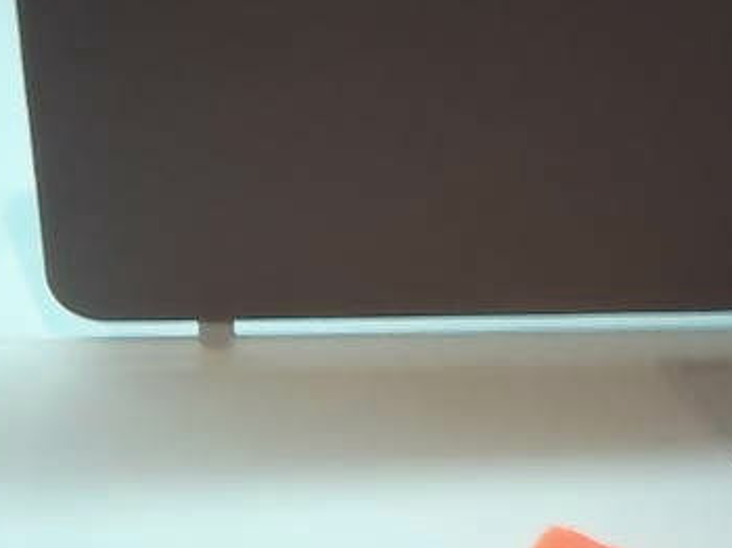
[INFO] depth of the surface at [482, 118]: 0.55 m
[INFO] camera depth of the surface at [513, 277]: 0.63 m
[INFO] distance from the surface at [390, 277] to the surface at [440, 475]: 0.13 m
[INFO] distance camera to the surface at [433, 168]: 0.57 m
